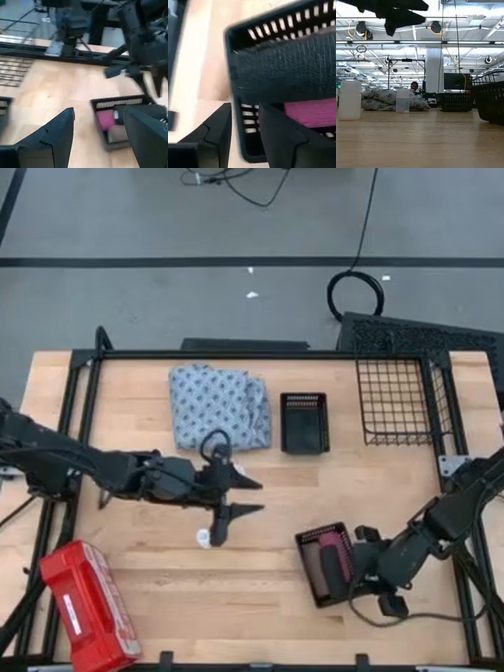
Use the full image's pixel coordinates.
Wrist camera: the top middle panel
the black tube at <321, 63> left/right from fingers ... right 0.043 m
